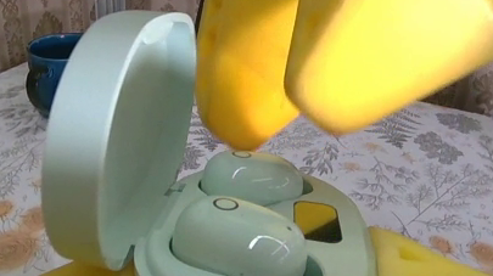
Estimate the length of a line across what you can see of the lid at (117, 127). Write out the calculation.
Actual size ≈ 3.7 cm
Edges: (90, 263), (141, 11)
Size in the image = √((141 − 90)² + (263 − 11)²) = 257 px
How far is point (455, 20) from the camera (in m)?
0.075
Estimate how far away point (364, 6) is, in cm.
7.5
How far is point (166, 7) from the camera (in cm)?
87.3
